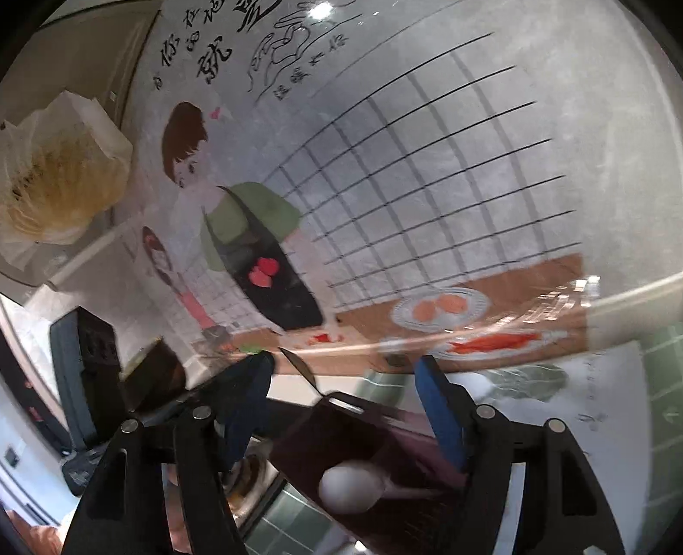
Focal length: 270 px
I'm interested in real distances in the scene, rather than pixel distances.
I want to know how far pixel (350, 191) is from pixel (516, 210).
Answer:
About 6.0 inches
Verify: pixel (377, 346) has smaller depth from the camera than pixel (152, 254). (Y/N)
Answer:
Y
please estimate depth for pixel (350, 191)
Answer:
About 9.7 inches
Judging from the image, how far is pixel (276, 159) from pixel (190, 183)?
Answer:
About 7.6 inches
How far off is pixel (268, 501) from whoever took this picture?
Answer:
About 9.7 inches
